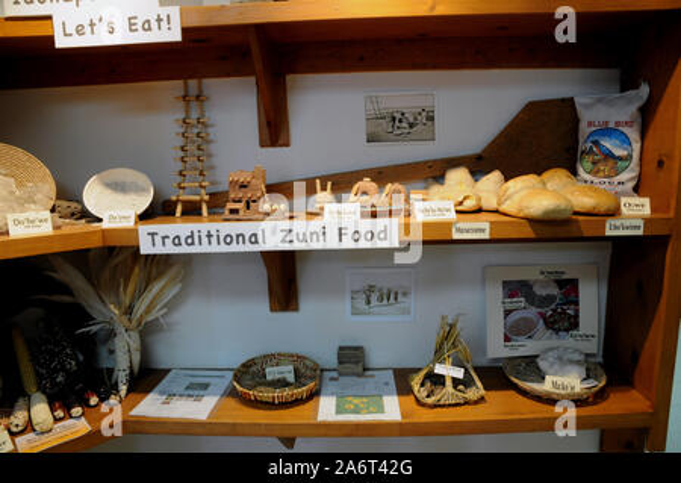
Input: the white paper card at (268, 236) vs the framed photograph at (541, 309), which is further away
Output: framed photograph
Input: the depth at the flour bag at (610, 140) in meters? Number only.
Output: 1.34
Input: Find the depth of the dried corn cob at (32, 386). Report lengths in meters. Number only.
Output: 1.34
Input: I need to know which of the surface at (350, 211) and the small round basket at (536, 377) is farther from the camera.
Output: small round basket at (536, 377)
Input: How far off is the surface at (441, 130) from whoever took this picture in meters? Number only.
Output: 1.44
